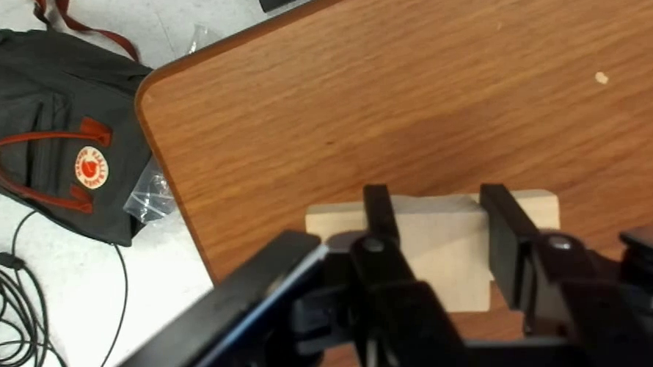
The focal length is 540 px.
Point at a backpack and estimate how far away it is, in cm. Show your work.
Pixel: (55, 86)
Edge pixels: (48, 218), (72, 36)
Size in pixels = sqrt((72 - 48)^2 + (218 - 36)^2) = 184 px
Real size: about 29.4 cm
Depth = focal length * real size / size in pixels = 540 * 29.4 / 184 = 86.3 cm
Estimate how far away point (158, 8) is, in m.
0.935
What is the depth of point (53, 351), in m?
1.023
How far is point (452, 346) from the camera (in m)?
0.086
